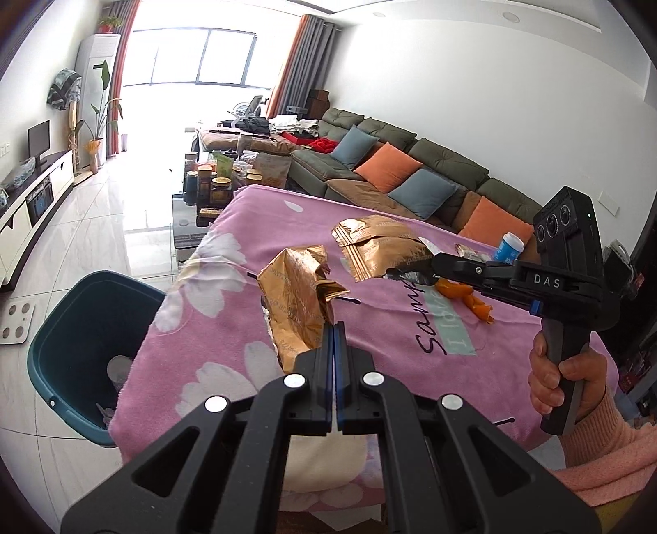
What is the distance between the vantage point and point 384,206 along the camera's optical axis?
1.549 m

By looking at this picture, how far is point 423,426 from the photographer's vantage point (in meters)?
0.062

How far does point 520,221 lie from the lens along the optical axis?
117.7 cm

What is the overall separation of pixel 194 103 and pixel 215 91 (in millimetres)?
438

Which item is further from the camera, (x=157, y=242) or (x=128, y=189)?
(x=128, y=189)

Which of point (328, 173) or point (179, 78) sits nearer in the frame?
point (328, 173)

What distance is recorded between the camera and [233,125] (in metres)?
2.709

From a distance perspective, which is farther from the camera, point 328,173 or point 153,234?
point 328,173

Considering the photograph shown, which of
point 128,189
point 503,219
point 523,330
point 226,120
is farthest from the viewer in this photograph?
point 226,120

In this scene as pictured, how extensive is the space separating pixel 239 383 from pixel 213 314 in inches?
2.69

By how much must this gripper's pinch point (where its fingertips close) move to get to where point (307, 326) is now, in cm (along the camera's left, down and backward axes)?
(1.3, -0.3, 0.2)

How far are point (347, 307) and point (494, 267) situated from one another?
0.149 metres

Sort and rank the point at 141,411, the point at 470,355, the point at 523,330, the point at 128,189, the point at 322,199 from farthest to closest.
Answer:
the point at 128,189 > the point at 322,199 > the point at 523,330 > the point at 470,355 > the point at 141,411

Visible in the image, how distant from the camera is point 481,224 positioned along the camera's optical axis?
134.0cm

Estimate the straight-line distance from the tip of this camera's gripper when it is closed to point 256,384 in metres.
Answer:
0.081

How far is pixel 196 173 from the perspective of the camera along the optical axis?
3.300 ft

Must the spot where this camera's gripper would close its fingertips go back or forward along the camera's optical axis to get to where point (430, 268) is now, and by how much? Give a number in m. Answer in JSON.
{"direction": "forward", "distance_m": 0.081}

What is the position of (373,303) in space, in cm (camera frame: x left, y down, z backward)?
(-4.6, 4.3, -27.8)

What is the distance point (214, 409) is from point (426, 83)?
2.683m

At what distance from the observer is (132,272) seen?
41.49 inches

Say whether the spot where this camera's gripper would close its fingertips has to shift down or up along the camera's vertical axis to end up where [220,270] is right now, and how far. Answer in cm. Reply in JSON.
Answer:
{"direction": "up", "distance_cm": 3.0}

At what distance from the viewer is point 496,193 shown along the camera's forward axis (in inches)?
55.77

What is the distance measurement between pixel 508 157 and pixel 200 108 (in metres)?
4.690

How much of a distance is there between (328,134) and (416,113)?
101.5 centimetres

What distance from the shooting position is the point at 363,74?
2.479 meters

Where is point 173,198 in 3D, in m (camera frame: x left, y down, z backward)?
(0.744, -0.314, -0.991)

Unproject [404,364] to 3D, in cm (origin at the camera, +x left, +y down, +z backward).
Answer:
(-6.8, 9.3, -21.8)
